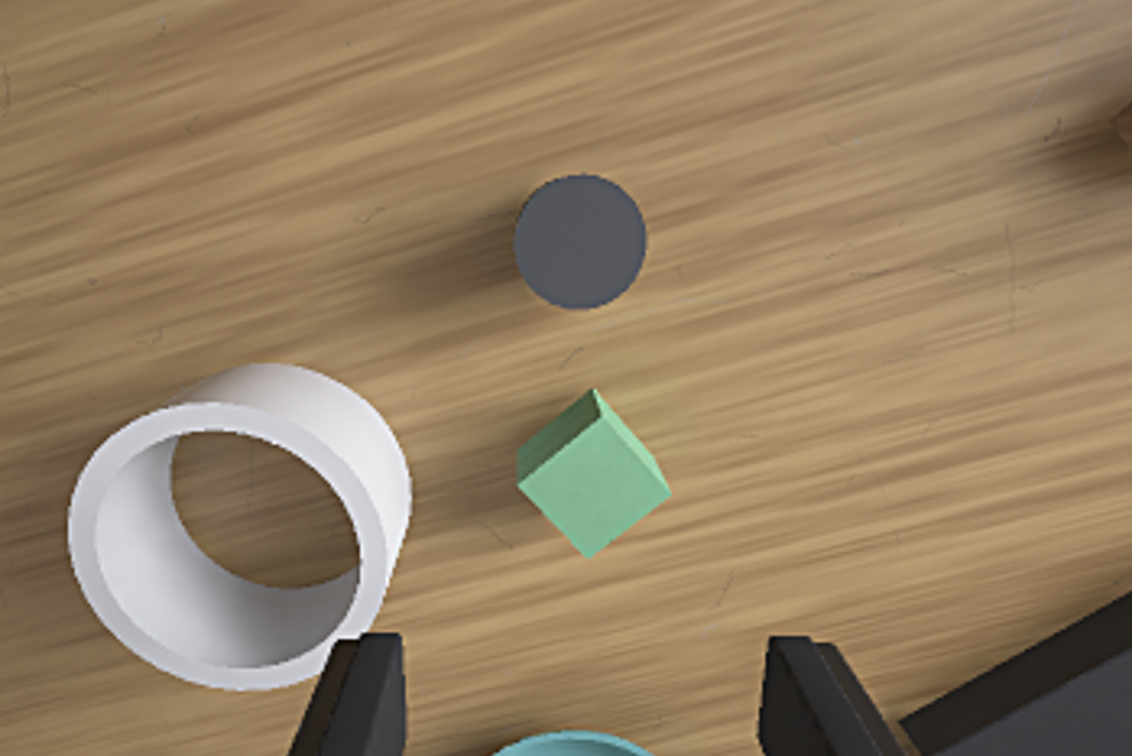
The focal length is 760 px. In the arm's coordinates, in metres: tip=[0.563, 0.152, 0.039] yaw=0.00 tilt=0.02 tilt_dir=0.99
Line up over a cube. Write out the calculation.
Cube: at (591, 475)
Going straight down, the gripper lands at: (558, 486)
Gap right in the picture ~ 0.010 m
Gap up in the picture ~ 0.004 m
Picture right, in the arm's axes = (cos(yaw), sin(yaw)) = (cos(0.00), sin(0.00)) = (1.000, 0.000)
Picture up, in the arm's axes = (-sin(yaw), cos(yaw)) = (0.000, 1.000)
Move = gap right * picture right + gap up * picture up = 0.010 * (1.000, 0.000) + 0.004 * (0.000, 1.000) = (0.010, 0.004) m
Goal = tip + move = (0.563, 0.152) + (0.010, 0.004) = (0.573, 0.156) m
Distance to move = sqrt(0.010**2 + 0.004**2) = 0.011 m
Lined up to begin with (within 0.02 m)? 0.011 < 0.02, so yes
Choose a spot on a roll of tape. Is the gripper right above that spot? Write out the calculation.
Roll of tape: at (196, 592)
Going straight down, the gripper lands at: (558, 486)
Gap right in the picture ~ -0.120 m
Gap up in the picture ~ -0.044 m
Picture right, in the arm's axes = (cos(yaw), sin(yaw)) = (cos(0.00), sin(0.00)) = (1.000, 0.000)
Picture up, in the arm's axes = (-sin(yaw), cos(yaw)) = (0.000, 1.000)
Move = gap right * picture right + gap up * picture up = -0.120 * (1.000, 0.000) + (-0.044) * (0.000, 1.000) = (-0.120, -0.044) m
Goal = tip + move = (0.563, 0.152) + (-0.120, -0.044) = (0.443, 0.108) m
Distance to move = sqrt((-0.120)**2 + (-0.044)**2) = 0.128 m
Lined up (within 0.02 m)? 0.128 >= 0.02, so no
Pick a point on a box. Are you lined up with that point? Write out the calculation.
Box: at (1130, 728)
Going straight down, the gripper lands at: (558, 486)
Gap right in the picture ~ 0.203 m
Gap up in the picture ~ -0.095 m
Picture right, in the arm's axes = (cos(yaw), sin(yaw)) = (cos(0.00), sin(0.00)) = (1.000, 0.000)
Picture up, in the arm's axes = (-sin(yaw), cos(yaw)) = (0.000, 1.000)
Move = gap right * picture right + gap up * picture up = 0.203 * (1.000, 0.000) + (-0.095) * (0.000, 1.000) = (0.203, -0.095) m
Goal = tip + move = (0.563, 0.152) + (0.203, -0.095) = (0.766, 0.057) m
Distance to move = sqrt(0.203**2 + (-0.095)**2) = 0.224 m
Lined up (within 0.02 m)? 0.224 >= 0.02, so no
